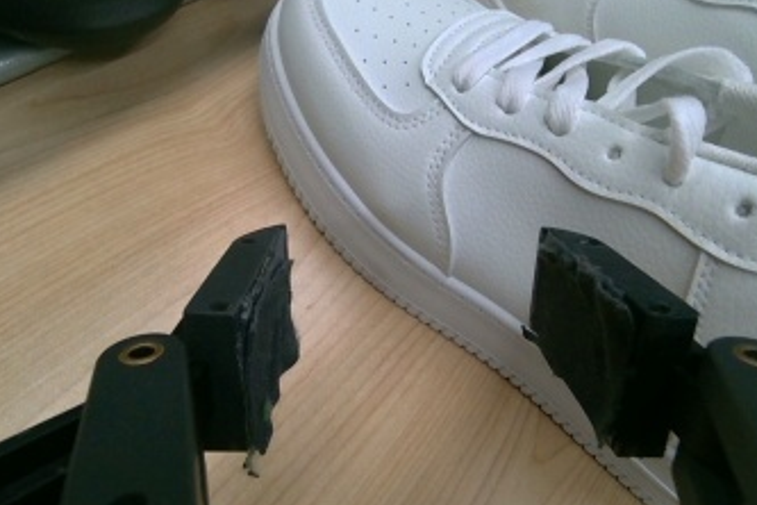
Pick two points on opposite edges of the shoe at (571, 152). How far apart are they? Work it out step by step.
Physical size ≈ 10.8 cm
Edges: (435, 324), (646, 59)
Size in pixels = √((646 − 435)² + (324 − 59)²) = 339 px
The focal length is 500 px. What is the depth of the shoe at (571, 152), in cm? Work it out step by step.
Depth = focal length × physical size / size in pixels = 500 × 10.8 / 339 = 15.9 cm
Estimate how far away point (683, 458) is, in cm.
6.9
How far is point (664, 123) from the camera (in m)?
0.13
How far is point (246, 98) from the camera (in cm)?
21.5
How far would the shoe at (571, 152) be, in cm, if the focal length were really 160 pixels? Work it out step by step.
Depth = focal length × physical size / size in pixels = 160 × 10.8 / 339 = 5.1 cm
